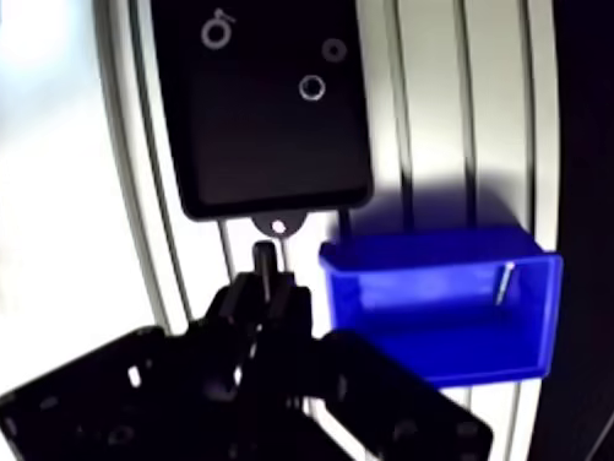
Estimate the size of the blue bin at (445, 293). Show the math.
Real size ≈ 16.7 cm
Edges: (333, 317), (558, 300)
Size in pixels = √((558 - 333)² + (317 - 300)²) = 226 px
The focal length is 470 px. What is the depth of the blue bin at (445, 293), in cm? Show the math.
Depth = focal length × real size / size in pixels = 470 × 16.7 / 226 = 34.7 cm
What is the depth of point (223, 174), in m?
0.353
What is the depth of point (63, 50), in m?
0.311
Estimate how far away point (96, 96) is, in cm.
32.6
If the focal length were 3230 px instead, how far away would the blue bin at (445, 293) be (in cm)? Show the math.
Depth = focal length × real size / size in pixels = 3230 × 16.7 / 226 = 238.7 cm
